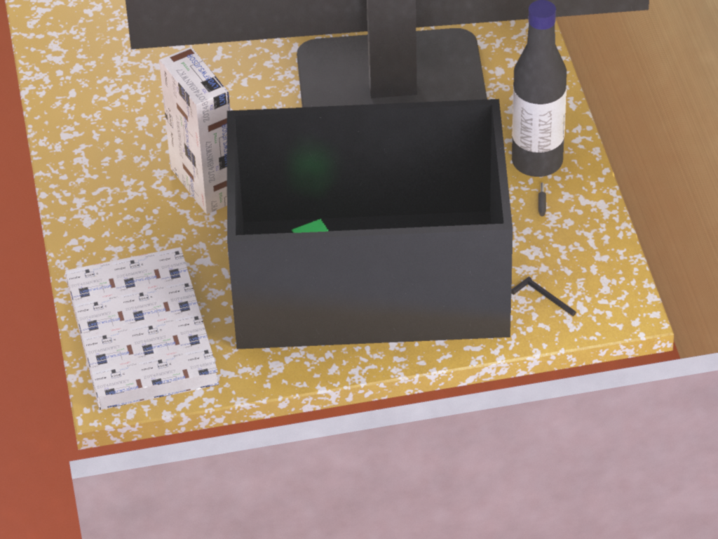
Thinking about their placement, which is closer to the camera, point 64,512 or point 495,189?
point 495,189

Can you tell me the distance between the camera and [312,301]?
288.8 centimetres

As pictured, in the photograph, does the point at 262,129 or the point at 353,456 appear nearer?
the point at 353,456

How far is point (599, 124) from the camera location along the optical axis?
4.042m

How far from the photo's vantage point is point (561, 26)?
165.43 inches

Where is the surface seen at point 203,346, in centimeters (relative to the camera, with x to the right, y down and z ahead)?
(-16.9, 8.3, 291.5)

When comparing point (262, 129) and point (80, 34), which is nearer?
point (262, 129)

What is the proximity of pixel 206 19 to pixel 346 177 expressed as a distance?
26.5 cm

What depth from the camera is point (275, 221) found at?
3.068 meters

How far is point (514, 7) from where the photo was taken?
314.5cm

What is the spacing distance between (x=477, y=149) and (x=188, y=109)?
325mm

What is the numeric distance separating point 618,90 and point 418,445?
155.8 cm

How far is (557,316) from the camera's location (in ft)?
9.717

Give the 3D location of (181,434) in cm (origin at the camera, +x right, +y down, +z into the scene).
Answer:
(-24.4, 22.6, 369.1)

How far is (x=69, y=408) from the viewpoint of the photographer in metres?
3.728

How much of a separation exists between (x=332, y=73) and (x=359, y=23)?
10.4cm

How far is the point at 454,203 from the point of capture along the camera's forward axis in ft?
10.039
